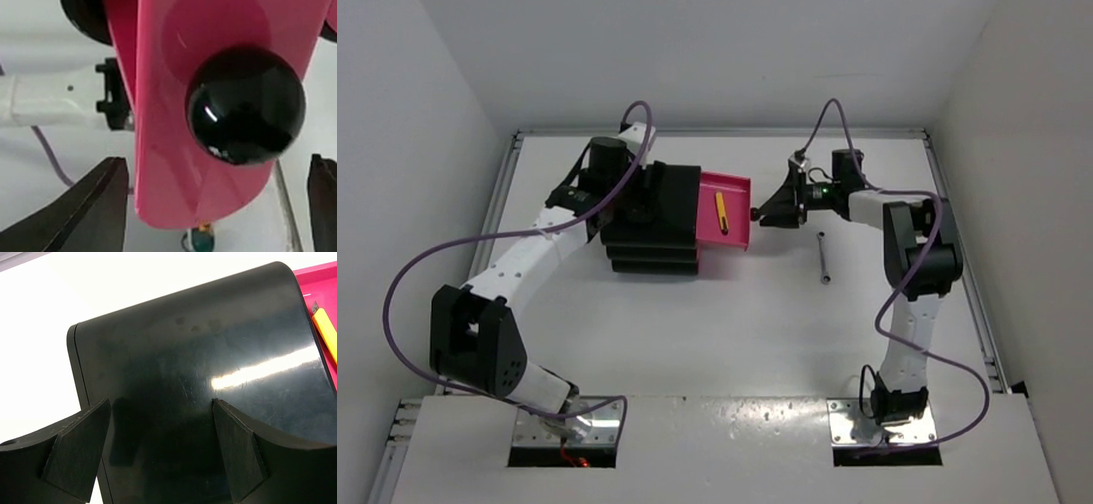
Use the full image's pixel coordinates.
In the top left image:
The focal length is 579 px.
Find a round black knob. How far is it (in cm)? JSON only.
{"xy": [245, 106], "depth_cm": 12.5}
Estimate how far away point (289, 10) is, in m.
0.122
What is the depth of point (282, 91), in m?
0.127
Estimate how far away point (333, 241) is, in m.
0.115
